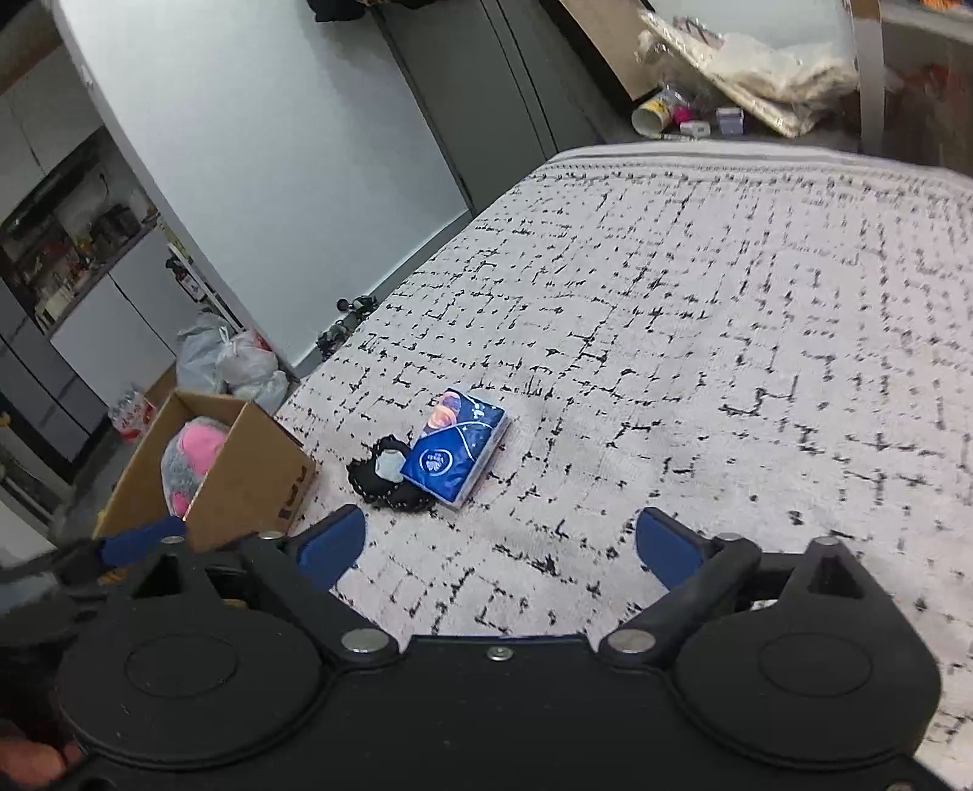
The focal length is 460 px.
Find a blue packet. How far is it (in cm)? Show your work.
Position in the image: (464, 429)
Endpoints: (428, 492), (480, 399)
Size in pixels = sqrt((480 - 428)**2 + (492 - 399)**2) = 107 px
Actual size ~ 7.2 cm
Distance from the camera = focal length * actual size / size in pixels = 460 * 7.2 / 107 = 31.0 cm
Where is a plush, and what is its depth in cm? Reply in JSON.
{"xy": [190, 454], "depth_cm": 31.8}
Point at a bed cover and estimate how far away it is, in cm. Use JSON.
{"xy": [728, 336], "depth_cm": 28.6}
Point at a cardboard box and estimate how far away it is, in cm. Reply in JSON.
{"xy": [255, 487], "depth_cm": 30.8}
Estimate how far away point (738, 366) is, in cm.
26.2
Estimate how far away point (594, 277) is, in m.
0.394
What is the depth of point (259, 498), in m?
0.312
